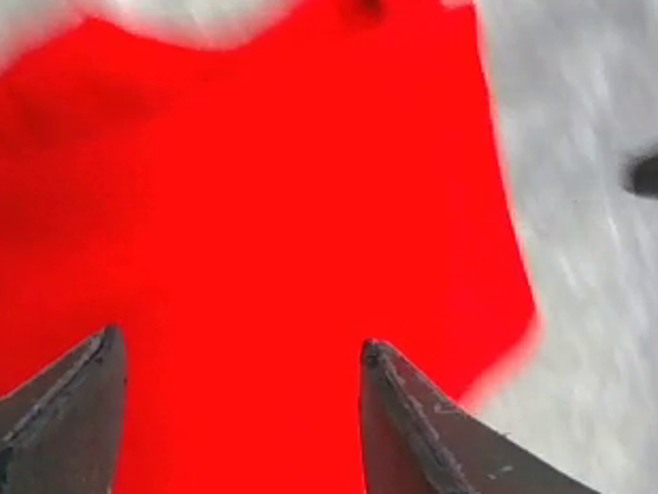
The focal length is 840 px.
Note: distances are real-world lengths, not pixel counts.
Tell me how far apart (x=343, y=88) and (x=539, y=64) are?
0.195m

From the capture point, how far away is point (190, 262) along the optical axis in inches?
11.75

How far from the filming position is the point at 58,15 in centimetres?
28.5

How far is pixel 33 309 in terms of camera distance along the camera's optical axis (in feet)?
0.825

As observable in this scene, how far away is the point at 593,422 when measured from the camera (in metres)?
0.559

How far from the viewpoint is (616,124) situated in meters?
0.576

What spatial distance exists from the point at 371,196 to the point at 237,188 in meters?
0.074

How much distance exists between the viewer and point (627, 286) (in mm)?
590

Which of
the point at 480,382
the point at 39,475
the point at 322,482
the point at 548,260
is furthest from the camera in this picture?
the point at 548,260

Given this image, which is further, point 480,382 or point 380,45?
point 480,382

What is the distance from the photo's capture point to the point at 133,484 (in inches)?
11.06

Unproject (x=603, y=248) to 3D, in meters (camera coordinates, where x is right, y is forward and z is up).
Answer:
(0.181, 0.565, -0.001)

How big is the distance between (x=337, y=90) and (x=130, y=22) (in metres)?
0.092

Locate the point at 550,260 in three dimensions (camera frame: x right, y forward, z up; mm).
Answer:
(134, 519, -9)

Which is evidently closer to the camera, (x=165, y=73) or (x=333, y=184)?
(x=165, y=73)

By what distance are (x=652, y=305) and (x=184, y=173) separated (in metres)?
0.438

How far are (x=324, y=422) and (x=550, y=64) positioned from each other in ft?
0.927

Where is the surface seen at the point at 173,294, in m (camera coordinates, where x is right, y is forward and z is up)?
(-0.055, 0.293, -0.017)

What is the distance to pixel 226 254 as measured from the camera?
311 millimetres

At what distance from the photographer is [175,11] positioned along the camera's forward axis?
32.1 centimetres

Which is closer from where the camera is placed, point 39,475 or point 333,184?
point 39,475

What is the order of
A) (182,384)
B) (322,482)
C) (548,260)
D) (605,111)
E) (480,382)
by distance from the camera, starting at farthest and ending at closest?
(605,111) → (548,260) → (480,382) → (322,482) → (182,384)

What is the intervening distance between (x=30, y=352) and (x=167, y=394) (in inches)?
2.22
